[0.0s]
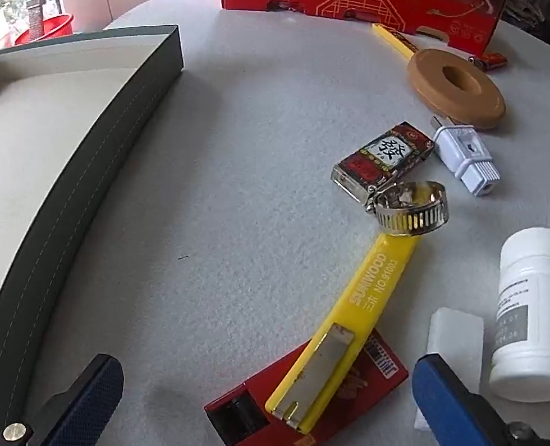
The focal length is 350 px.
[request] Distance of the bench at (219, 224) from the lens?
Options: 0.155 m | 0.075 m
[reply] 0.155 m
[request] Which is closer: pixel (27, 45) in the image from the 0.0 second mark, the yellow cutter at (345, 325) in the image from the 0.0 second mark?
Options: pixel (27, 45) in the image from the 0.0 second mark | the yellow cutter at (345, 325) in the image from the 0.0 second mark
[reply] the yellow cutter at (345, 325) in the image from the 0.0 second mark
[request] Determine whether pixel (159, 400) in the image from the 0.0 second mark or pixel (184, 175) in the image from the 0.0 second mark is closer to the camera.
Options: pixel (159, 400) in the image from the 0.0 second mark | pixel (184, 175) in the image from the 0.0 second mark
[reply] pixel (159, 400) in the image from the 0.0 second mark
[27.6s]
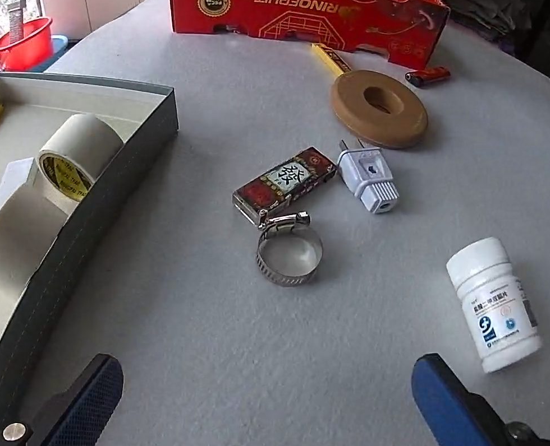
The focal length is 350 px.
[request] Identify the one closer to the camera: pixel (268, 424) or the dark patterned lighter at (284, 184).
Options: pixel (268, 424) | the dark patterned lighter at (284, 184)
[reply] pixel (268, 424)
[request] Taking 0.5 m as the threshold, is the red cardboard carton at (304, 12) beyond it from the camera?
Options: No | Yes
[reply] No
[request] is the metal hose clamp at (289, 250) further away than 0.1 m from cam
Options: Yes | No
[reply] Yes
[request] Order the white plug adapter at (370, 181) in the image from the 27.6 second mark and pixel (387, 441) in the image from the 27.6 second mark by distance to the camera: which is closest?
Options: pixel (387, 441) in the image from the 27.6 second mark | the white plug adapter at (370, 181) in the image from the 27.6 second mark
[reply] pixel (387, 441) in the image from the 27.6 second mark
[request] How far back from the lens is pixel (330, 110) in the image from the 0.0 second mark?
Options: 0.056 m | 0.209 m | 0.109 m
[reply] 0.209 m
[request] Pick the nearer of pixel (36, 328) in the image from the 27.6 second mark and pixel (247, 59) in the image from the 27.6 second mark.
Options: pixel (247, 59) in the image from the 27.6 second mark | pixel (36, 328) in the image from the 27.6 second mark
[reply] pixel (36, 328) in the image from the 27.6 second mark
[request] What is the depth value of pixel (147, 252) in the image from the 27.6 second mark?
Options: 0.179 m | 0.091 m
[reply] 0.179 m
